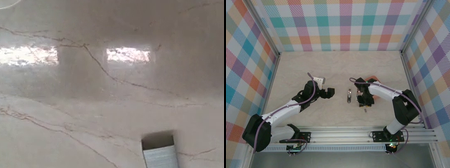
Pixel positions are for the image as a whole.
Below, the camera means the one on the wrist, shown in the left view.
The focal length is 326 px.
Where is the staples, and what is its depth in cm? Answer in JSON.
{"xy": [160, 166], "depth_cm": 13.0}
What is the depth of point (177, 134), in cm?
12.5
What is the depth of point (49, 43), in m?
0.104
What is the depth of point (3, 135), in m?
0.124
